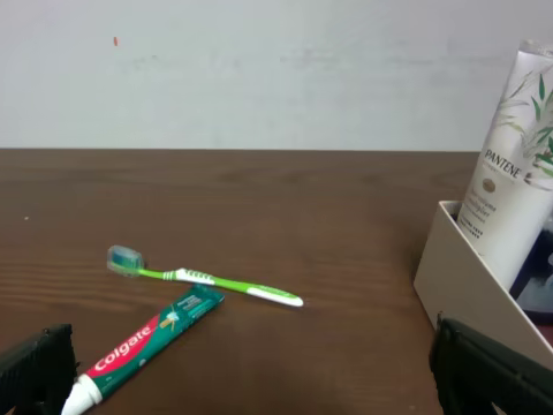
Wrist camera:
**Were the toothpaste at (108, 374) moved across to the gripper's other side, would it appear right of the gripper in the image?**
yes

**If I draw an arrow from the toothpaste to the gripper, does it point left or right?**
right

